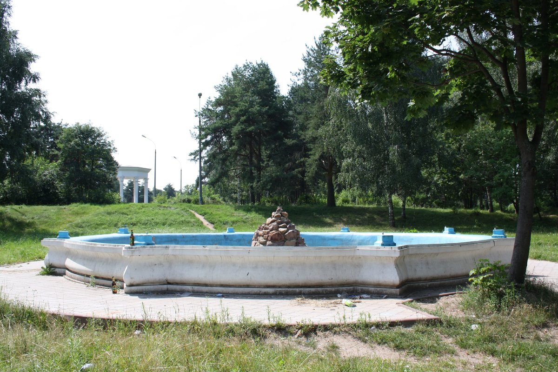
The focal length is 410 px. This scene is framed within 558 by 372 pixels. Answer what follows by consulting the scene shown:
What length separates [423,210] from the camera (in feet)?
111

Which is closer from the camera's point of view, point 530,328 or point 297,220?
point 530,328

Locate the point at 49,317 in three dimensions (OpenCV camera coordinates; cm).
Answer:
(-295, 169, 526)

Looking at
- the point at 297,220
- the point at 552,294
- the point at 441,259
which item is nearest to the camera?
the point at 552,294

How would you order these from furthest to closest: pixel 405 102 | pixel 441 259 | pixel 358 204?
pixel 358 204 → pixel 405 102 → pixel 441 259

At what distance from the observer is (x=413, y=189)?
1088 inches

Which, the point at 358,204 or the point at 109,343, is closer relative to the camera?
the point at 109,343

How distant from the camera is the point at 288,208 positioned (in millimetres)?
37062

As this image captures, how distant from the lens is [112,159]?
4938 cm

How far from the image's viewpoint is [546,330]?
16.1ft

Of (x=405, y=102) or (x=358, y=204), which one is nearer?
(x=405, y=102)

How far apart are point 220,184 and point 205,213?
340 inches

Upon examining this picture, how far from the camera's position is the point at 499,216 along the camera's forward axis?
30.7m

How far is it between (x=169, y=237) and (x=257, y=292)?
4.90m

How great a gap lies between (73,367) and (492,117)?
247 inches

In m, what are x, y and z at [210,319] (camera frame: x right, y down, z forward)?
(-0.80, 1.56, 4.78)

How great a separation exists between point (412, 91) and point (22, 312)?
21.4 feet

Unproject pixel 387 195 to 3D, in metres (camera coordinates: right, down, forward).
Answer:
(7.71, 0.71, 29.12)

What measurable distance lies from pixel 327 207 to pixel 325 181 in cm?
314

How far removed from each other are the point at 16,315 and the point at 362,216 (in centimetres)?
3042

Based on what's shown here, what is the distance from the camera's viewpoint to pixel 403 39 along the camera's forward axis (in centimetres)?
662

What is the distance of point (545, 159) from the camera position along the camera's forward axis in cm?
2631

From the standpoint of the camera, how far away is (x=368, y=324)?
16.1 ft
